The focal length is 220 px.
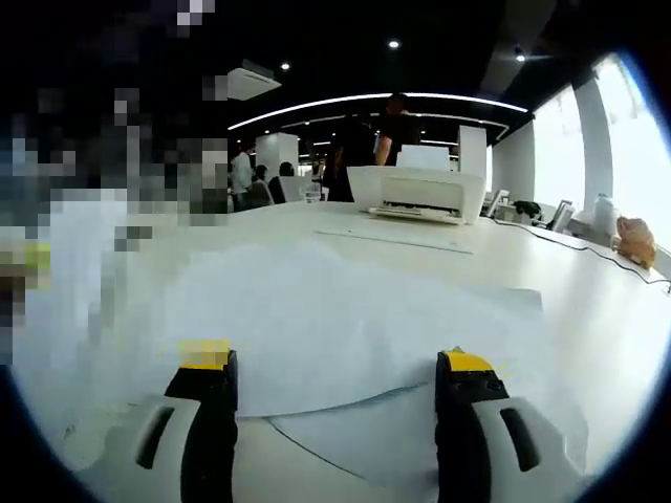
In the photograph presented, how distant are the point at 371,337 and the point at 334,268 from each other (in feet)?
0.414

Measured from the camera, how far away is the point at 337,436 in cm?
7.2

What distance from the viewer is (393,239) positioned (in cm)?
38.5

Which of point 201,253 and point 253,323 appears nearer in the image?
point 253,323

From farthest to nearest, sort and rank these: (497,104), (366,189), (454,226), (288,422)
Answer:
(497,104), (366,189), (454,226), (288,422)

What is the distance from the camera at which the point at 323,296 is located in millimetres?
197

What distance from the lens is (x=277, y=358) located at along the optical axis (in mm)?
120

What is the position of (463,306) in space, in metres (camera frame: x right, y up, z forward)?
(0.114, -0.046, 0.170)

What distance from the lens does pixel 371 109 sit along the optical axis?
4202mm

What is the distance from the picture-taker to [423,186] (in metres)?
0.584

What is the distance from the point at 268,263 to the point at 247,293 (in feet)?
0.265

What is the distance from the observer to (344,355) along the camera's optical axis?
0.125 meters

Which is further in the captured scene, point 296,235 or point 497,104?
point 497,104

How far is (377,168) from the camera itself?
23.20 inches

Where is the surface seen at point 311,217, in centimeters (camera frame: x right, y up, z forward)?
(-6.7, 10.5, 60.8)

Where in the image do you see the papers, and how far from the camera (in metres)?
(346, 324), 0.156 metres

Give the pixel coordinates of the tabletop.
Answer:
[587,304]

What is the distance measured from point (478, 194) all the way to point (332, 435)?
0.628 metres

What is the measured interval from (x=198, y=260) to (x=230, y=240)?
0.113m
